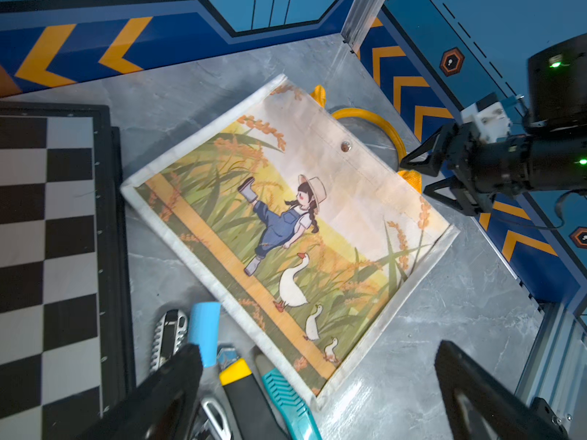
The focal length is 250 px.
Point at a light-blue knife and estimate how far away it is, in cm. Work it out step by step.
Location: (204, 327)
Opposite edges: (188, 333), (218, 335)
Span in the image = sqrt((218 - 188)^2 + (335 - 333)^2) = 30 px
Physical span: about 3.0 cm
Depth = focal length * physical span / span in the image = 250 * 3.0 / 30 = 25.0 cm
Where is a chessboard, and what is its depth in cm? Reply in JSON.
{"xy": [33, 247], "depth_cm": 21.5}
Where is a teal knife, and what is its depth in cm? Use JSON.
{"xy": [288, 399], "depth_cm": 27.1}
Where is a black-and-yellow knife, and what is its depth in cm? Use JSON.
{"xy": [242, 392], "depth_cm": 25.6}
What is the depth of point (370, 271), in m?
0.30
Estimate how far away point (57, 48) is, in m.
0.29
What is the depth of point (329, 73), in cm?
49.6
